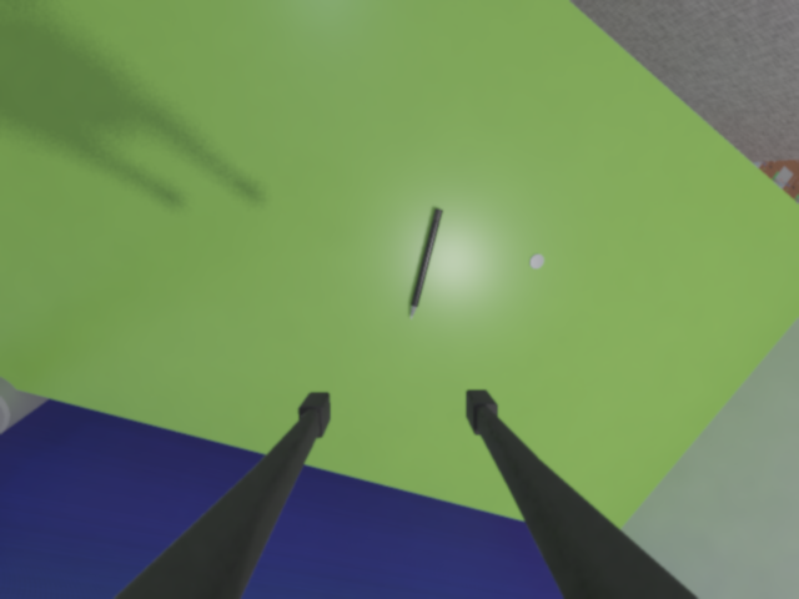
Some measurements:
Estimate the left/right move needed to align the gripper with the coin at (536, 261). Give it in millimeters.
right by 189 millimeters
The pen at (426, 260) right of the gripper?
yes
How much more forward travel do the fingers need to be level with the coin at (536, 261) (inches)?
12.0 inches
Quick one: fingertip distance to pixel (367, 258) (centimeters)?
28.4 centimeters
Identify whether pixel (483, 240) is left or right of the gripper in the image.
right
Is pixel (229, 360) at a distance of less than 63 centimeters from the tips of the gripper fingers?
yes
